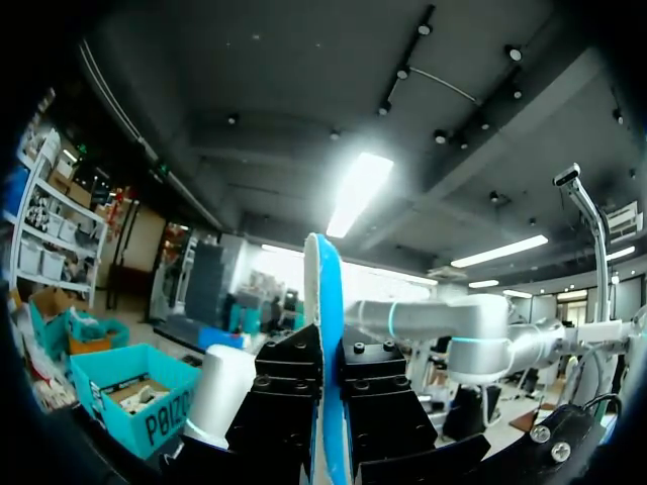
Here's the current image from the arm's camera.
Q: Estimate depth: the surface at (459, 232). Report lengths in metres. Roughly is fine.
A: approx. 3.1m
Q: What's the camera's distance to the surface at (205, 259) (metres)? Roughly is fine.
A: approx. 1.8m
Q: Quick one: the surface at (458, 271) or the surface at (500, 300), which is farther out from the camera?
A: the surface at (458, 271)
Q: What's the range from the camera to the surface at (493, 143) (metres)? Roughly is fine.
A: approx. 1.2m
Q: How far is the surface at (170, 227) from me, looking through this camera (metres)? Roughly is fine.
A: approx. 3.5m
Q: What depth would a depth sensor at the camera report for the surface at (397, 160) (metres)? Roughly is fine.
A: approx. 2.2m
